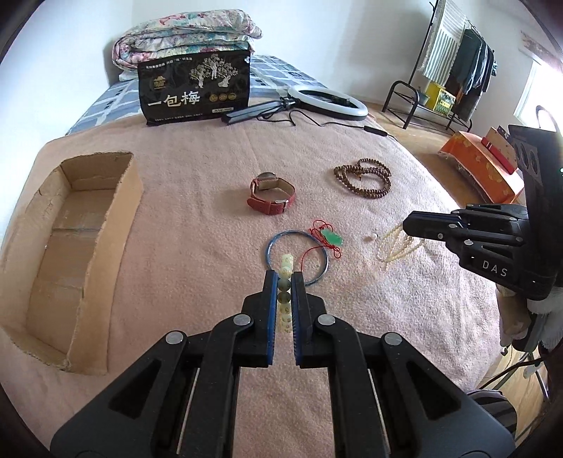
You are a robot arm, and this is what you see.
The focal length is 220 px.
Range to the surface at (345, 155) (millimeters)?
394 mm
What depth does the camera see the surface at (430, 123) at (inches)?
76.5 in
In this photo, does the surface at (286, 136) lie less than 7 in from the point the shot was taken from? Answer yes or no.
No
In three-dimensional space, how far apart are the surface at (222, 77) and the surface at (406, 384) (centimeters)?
49.3 cm
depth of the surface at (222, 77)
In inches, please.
14.2 in
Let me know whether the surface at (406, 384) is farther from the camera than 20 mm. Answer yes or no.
Yes
